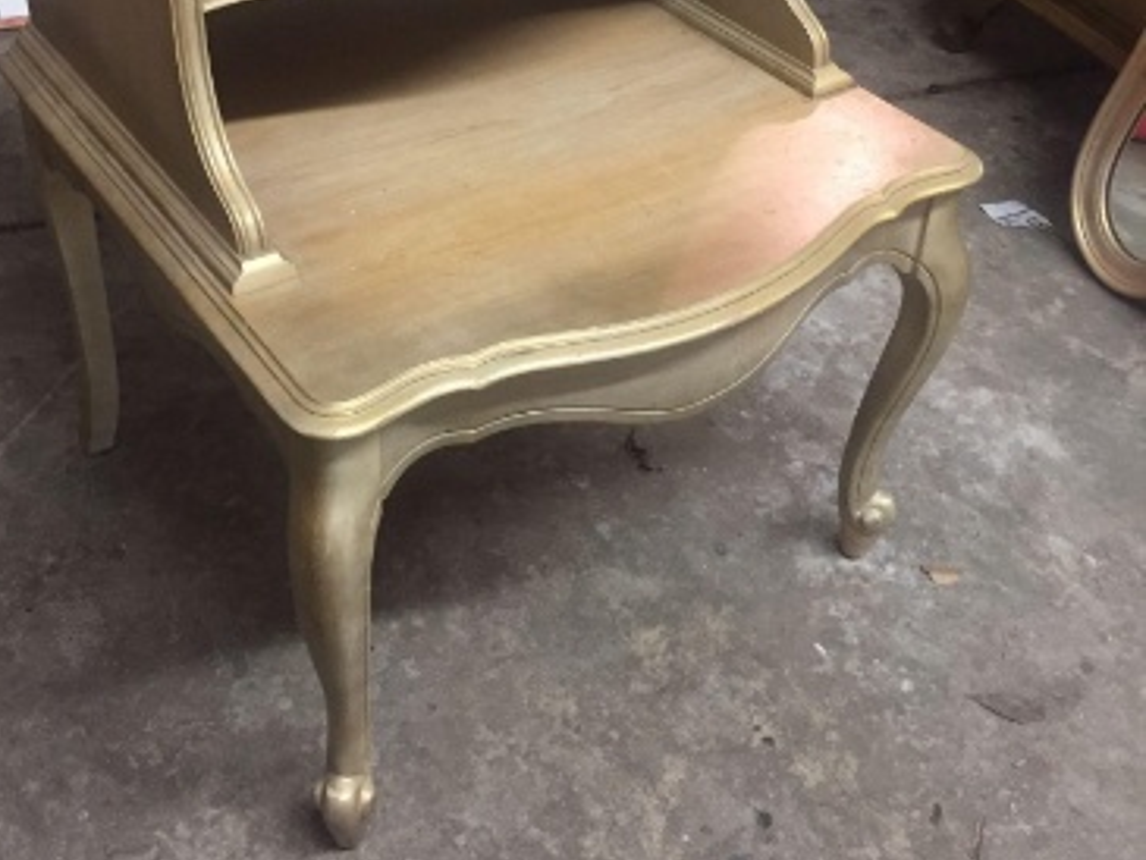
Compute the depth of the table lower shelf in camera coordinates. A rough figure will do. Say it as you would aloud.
Five feet

